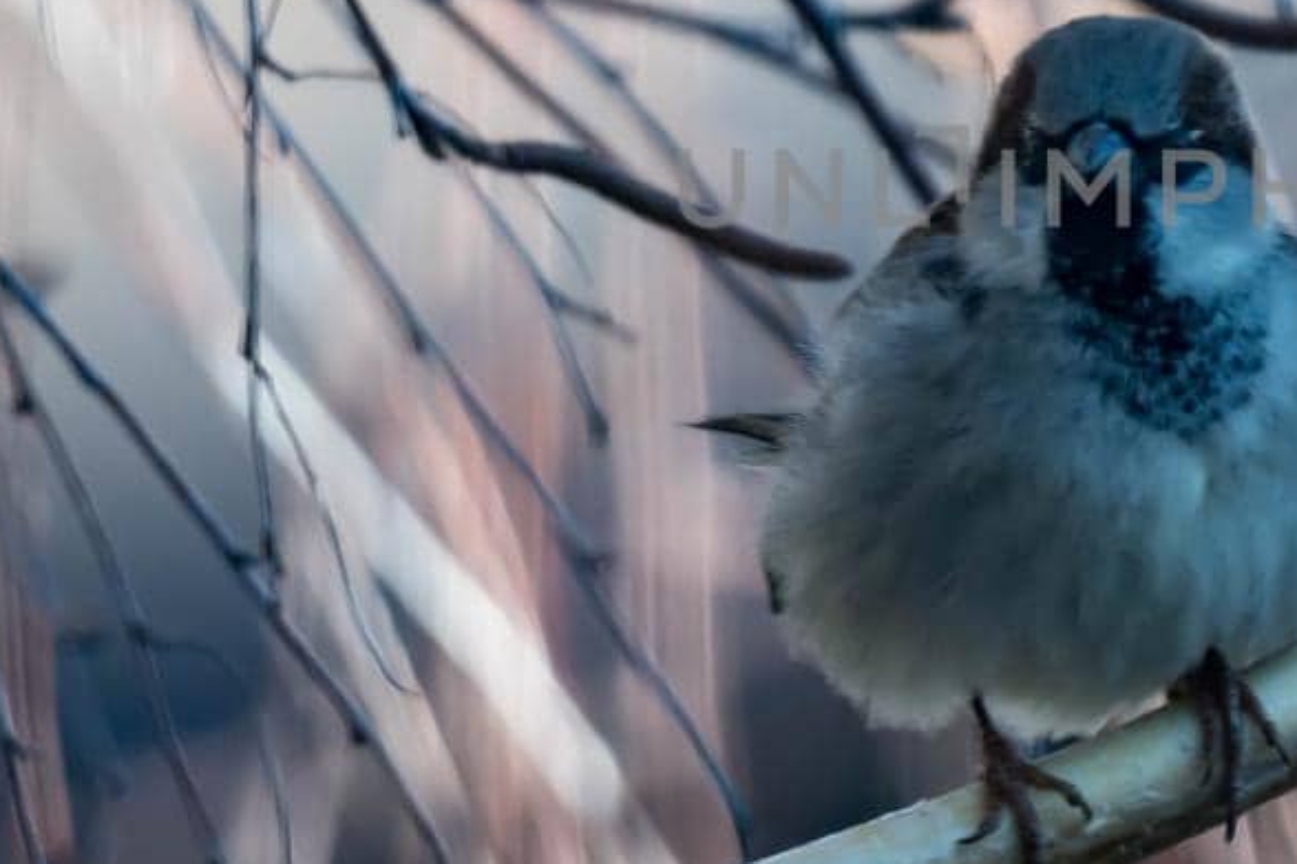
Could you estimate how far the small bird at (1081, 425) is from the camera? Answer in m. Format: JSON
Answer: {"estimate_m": 0.585}
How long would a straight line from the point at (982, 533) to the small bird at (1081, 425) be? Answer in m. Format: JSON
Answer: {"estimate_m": 0.019}
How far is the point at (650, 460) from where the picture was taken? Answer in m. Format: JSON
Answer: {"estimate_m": 0.560}
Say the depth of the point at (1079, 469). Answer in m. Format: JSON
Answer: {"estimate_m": 0.582}
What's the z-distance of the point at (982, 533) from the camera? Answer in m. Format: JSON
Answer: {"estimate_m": 0.586}
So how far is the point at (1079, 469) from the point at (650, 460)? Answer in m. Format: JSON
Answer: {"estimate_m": 0.056}
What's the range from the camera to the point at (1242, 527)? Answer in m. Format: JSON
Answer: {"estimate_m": 0.569}
